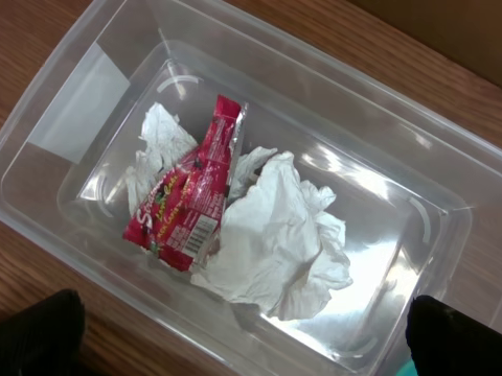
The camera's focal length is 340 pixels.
Q: Distance from the end of the fingers to the red snack wrapper seen at (175, 224), please. Answer in inches.
A: 7.0 inches
